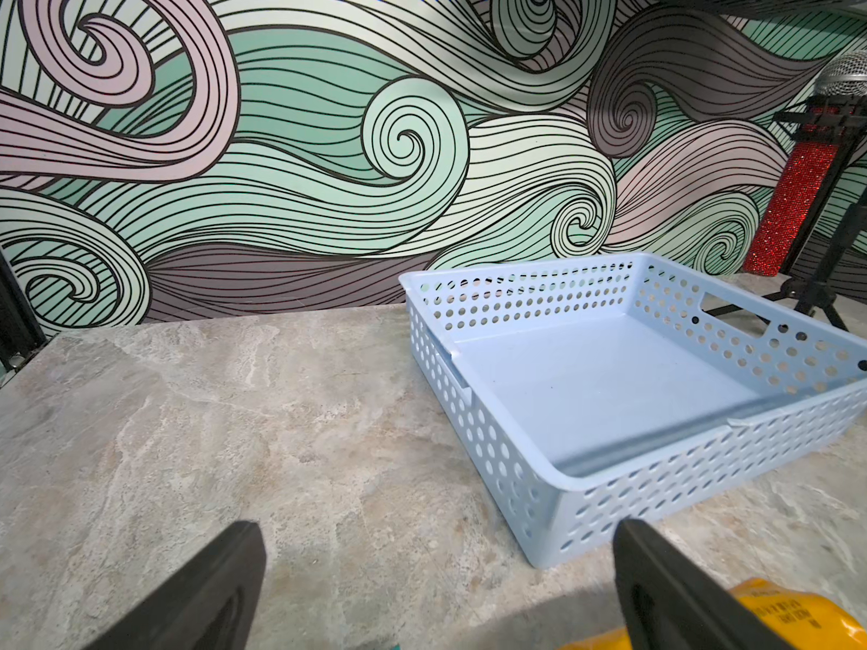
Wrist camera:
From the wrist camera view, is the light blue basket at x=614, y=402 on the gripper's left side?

no

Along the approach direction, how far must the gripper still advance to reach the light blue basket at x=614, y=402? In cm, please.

21.5 cm

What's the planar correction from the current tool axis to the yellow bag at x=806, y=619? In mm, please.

right by 157 mm; down by 83 mm

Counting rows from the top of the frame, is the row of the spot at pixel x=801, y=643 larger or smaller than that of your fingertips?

larger

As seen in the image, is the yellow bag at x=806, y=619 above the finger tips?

no

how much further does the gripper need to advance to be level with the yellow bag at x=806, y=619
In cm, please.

2.3 cm

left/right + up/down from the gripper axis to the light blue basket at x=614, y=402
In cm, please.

right by 16.7 cm; down by 12.3 cm

